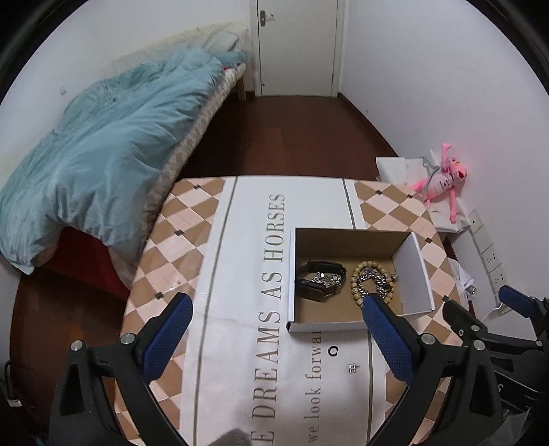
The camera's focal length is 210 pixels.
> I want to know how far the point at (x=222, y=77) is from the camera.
roughly 0.949 metres
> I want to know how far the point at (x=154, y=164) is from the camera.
roughly 0.413 metres
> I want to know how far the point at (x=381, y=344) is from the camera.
roughly 0.081 metres
